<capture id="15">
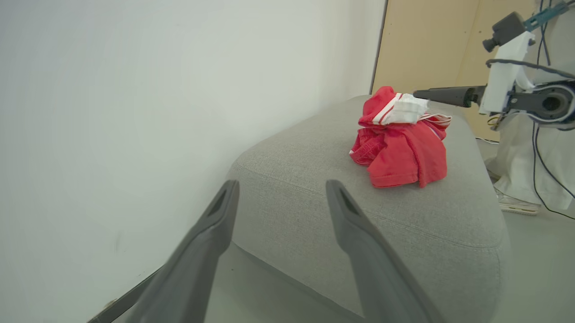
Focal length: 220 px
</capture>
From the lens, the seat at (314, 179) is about 15 in away.
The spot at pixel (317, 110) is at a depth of 39 in.
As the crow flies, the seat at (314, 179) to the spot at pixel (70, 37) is 17 in.
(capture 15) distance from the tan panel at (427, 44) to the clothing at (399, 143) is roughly 65 in
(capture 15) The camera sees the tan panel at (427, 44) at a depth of 59 in.
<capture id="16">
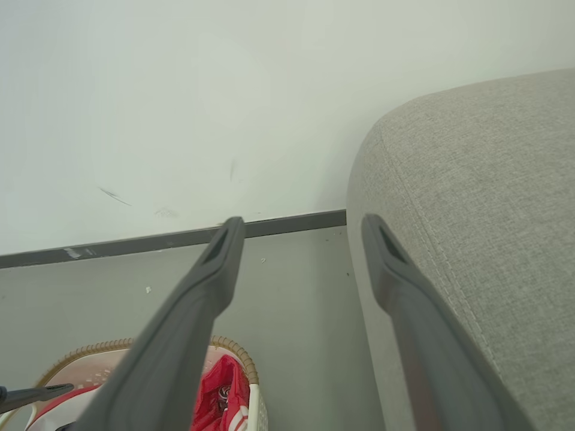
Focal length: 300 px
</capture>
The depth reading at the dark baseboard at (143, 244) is 25 in.
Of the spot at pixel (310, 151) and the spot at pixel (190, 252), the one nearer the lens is the spot at pixel (310, 151).
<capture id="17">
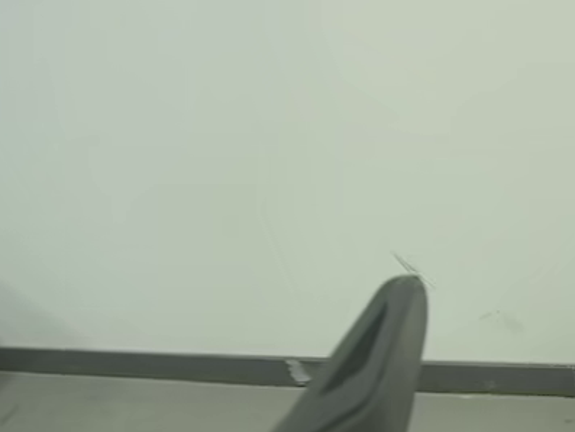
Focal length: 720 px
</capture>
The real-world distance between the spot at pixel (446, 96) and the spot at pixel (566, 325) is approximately 10 in.
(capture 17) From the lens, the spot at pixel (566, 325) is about 25 in away.
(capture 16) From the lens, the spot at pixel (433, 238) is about 7 in away.
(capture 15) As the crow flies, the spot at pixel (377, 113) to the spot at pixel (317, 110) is 26 in.
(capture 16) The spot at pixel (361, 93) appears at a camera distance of 17 in.
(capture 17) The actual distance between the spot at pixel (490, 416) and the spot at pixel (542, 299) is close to 7 in.
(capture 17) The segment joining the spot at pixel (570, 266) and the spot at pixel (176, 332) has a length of 20 in.
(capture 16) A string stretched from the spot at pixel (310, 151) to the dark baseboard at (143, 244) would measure 17 in.
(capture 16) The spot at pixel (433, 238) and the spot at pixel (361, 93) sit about 12 in from each other.
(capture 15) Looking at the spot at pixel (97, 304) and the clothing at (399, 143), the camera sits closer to the clothing at (399, 143).
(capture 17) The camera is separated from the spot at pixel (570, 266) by 24 in.
